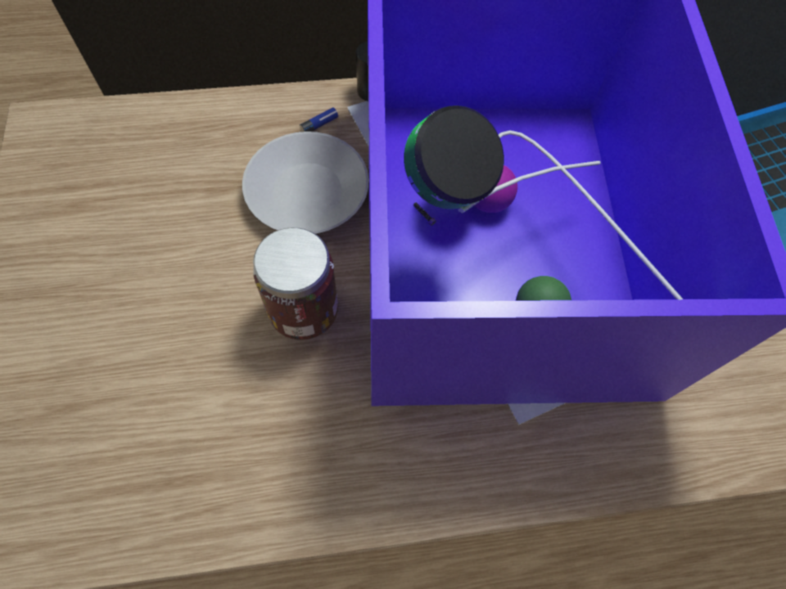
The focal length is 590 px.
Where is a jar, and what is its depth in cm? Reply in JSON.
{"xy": [296, 282], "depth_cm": 52.7}
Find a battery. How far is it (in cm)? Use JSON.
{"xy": [319, 120], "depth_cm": 73.8}
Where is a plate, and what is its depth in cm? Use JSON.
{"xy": [305, 182], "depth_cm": 70.7}
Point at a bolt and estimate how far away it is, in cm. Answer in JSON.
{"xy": [425, 213], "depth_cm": 68.3}
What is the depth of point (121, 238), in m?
0.670
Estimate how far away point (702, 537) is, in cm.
140.9
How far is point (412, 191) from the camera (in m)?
0.705
